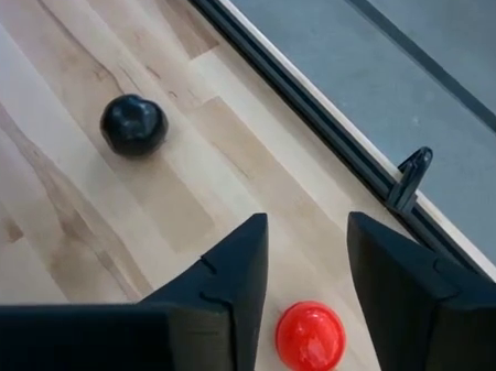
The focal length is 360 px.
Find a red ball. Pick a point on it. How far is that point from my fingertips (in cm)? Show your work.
Where the fingertips would meet: at (316, 231), depth: about 10.9 cm
Red ball: at (311, 338), depth: about 27.0 cm
Ahead = object depth - fingertip depth = 27.0 - 10.9 = 16.1 cm
Right of the fingertips: about 1.2 cm
Down from the fingertips: about 10.8 cm
Distance = sqrt(ahead^2 + right^2 + down^2) = sqrt(16.1^2 + 1.2^2 + 10.8^2) = 19.4 cm
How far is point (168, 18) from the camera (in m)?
0.418
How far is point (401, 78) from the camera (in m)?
1.565
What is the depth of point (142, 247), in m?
0.316
